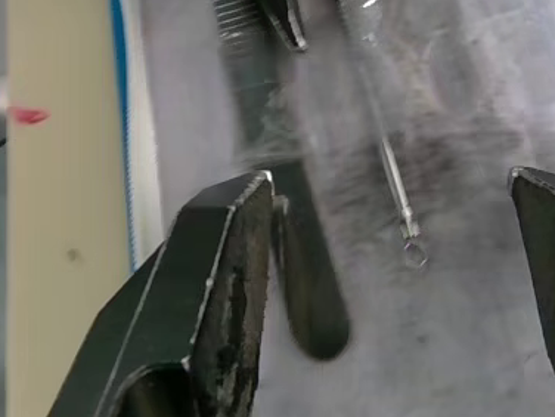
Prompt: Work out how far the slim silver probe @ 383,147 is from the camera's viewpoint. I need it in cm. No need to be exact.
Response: around 11 centimeters

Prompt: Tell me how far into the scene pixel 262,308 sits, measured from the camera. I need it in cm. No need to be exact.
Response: around 9 centimeters

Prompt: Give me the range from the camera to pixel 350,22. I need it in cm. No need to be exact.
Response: around 12 centimeters

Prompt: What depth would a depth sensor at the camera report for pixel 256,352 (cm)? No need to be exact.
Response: around 8 centimeters

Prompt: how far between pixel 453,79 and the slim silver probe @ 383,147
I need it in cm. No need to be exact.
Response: around 2 centimeters

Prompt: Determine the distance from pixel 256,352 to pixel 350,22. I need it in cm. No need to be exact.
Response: around 7 centimeters

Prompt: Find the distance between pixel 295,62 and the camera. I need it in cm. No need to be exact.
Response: around 12 centimeters

